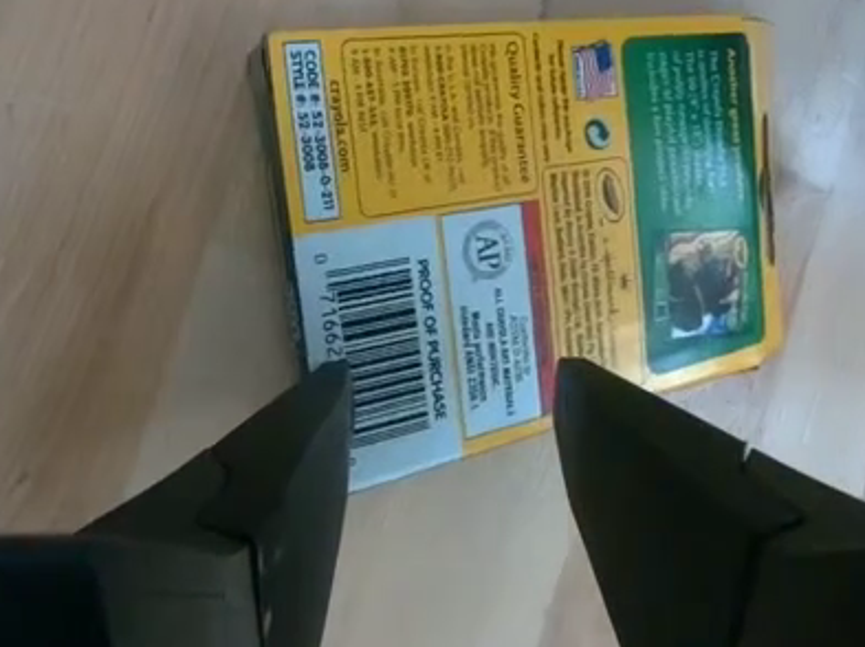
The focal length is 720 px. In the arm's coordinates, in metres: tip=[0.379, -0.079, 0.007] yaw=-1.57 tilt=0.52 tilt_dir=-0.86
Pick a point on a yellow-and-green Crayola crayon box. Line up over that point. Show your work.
Yellow-and-green Crayola crayon box: pixel (520, 161)
Going straight down, the gripper lands at: (432, 380)
Offset right in the image ≈ 0.016 m
Offset up in the image ≈ 0.037 m
Image right, in the arm's axes = (cos(yaw), sin(yaw)) = (cos(-1.57), sin(-1.57)) = (0.001, -1.000)
Image up, in the arm's axes = (-sin(yaw), cos(yaw)) = (1.000, 0.001)
Move = offset right × image right + offset up × image up = 0.016 × (0.001, -1.000) + 0.037 × (1.000, 0.001) = (0.037, -0.016) m
Target = tip + move = (0.379, -0.079) + (0.037, -0.016) = (0.416, -0.095) m
Length of the move = √(0.037² + (-0.016)²) = 0.040 m
Lined up to begin with (within 0.02 m)? 0.040 ≥ 0.02, so no
